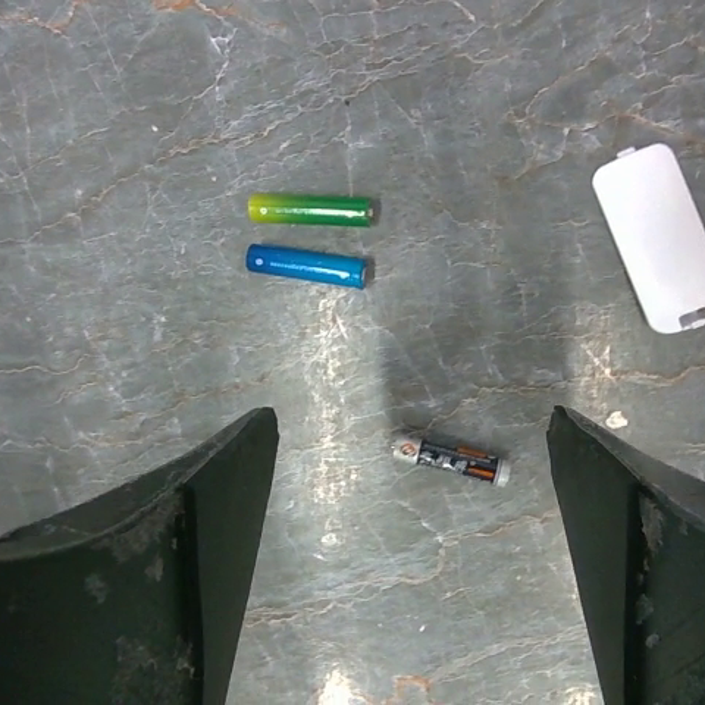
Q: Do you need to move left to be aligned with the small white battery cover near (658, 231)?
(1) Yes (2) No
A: (2) No
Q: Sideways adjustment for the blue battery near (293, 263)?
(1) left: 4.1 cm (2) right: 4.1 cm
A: (1) left: 4.1 cm
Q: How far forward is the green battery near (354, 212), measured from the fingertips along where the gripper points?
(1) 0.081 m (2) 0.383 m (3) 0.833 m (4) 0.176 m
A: (1) 0.081 m
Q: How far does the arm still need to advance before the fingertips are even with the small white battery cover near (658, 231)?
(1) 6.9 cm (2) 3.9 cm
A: (1) 6.9 cm
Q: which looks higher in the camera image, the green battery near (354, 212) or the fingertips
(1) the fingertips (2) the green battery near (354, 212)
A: (2) the green battery near (354, 212)
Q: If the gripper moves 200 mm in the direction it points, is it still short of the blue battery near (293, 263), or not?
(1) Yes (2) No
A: (2) No
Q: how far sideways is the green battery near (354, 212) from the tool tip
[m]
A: Left: 0.019 m.
